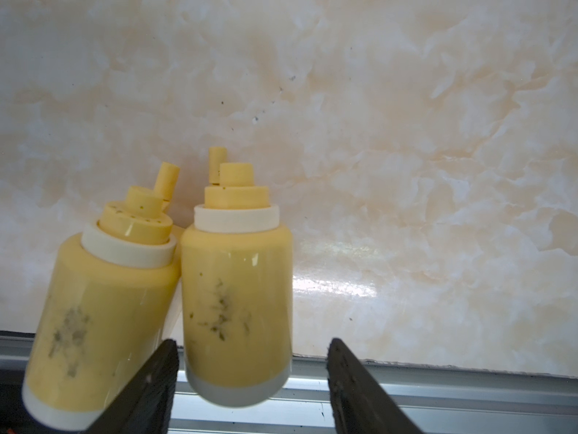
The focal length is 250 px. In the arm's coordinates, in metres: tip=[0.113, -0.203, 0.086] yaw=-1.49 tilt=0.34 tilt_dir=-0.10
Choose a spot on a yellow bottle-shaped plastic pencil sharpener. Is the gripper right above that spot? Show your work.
Yellow bottle-shaped plastic pencil sharpener: pixel (236, 241)
Where the gripper would land: (254, 353)
Error right in the image: about -0.006 m
Error up in the image: about 0.042 m
Image right, in the arm's axes = (cos(yaw), sin(yaw)) = (cos(-1.49), sin(-1.49)) = (0.081, -0.997)
Image up, in the arm's axes = (-sin(yaw), cos(yaw)) = (0.997, 0.081)
Move = error right * image right + error up * image up = -0.006 * (0.081, -0.997) + 0.042 * (0.997, 0.081) = (0.041, 0.009) m
Target = tip + move = (0.113, -0.203) + (0.041, 0.009) = (0.154, -0.194) m
Length of the move = sqrt(0.041^2 + 0.009^2) = 0.042 m
Lined up (within 0.02 m)? 0.042 >= 0.02, so no
